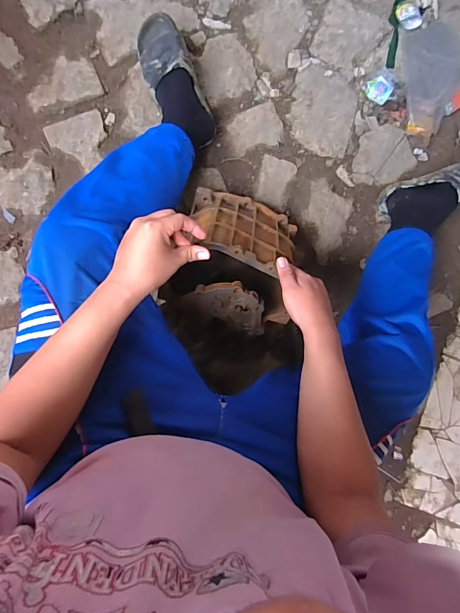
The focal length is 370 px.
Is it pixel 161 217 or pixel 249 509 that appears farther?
pixel 161 217

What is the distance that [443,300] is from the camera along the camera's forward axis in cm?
98.4

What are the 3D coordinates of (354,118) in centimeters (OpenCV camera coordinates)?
(33.7, -51.2, 101.6)

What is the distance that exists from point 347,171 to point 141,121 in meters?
0.549

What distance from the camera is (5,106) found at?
92.3cm

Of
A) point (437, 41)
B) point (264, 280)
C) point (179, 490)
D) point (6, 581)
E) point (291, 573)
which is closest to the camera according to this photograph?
point (6, 581)

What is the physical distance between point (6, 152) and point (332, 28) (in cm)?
90.2

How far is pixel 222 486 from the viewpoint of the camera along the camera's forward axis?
1.290 feet

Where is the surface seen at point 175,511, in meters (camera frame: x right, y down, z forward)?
(-0.048, 0.181, 0.330)

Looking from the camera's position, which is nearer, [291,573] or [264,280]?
[291,573]

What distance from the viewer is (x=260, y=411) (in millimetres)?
594

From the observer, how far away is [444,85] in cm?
100.9

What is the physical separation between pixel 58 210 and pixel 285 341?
1.920ft

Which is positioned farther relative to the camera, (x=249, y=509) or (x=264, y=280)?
(x=264, y=280)

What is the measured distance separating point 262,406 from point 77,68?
937 millimetres

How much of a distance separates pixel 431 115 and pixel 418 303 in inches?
23.44

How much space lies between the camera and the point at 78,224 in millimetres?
573

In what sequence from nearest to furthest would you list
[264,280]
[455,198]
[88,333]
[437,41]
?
[88,333] → [264,280] → [455,198] → [437,41]

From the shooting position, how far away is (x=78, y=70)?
0.938 metres

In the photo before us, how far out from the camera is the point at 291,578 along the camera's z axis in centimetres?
28.9

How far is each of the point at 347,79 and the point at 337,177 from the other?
0.891 ft

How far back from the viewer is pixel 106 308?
1.509ft

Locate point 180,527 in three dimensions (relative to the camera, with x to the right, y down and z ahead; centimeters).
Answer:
(-4.2, 18.6, 31.5)
